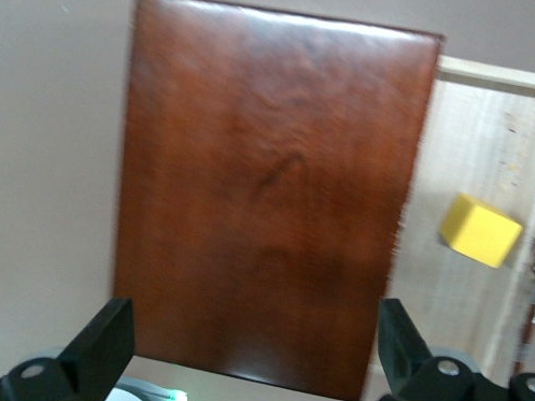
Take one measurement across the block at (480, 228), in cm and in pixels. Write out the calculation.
Physical span ≈ 5.2 cm
Opposite edges: (466, 256), (492, 207)
Span in the image = √((492 - 466)² + (256 - 207)²) = 55 px
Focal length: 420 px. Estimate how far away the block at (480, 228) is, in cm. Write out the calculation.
Depth = focal length · physical span / span in the image = 420 · 5.2 / 55 = 39.7 cm
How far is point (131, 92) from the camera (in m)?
0.36
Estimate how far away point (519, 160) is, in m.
0.43
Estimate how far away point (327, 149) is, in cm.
35.1
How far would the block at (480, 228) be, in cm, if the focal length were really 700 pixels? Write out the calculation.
Depth = focal length · physical span / span in the image = 700 · 5.2 / 55 = 66.2 cm
